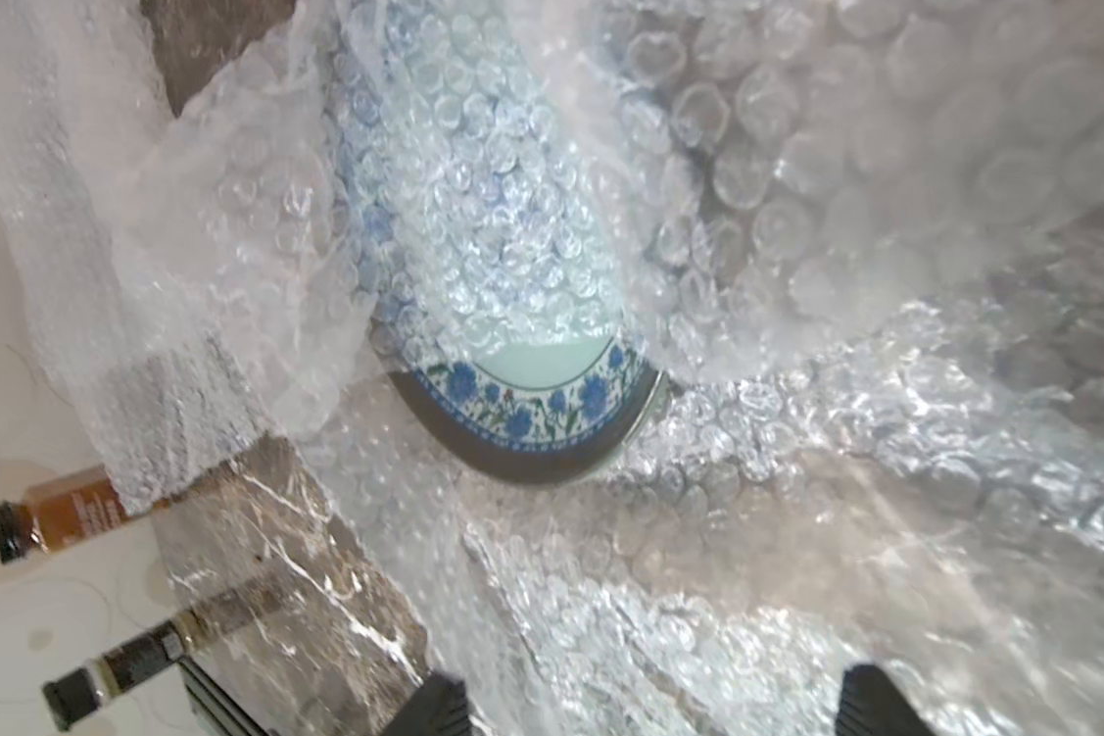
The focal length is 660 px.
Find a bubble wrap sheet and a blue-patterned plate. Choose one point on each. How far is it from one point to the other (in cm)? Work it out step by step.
Bubble wrap sheet: at (807, 59), depth ≈ 9.4 cm
Blue-patterned plate: at (533, 411), depth ≈ 20.1 cm
Offset across the image ≈ 8.3 cm
Depth offset = 20.1 − 9.4 = 10.7 cm
Distance = √(offset across the image² + depth offset²) = √(8.3² + 10.7²) = 13.5 cm
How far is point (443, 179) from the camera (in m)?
0.207
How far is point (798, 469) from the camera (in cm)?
15.4
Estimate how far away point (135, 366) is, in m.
0.465
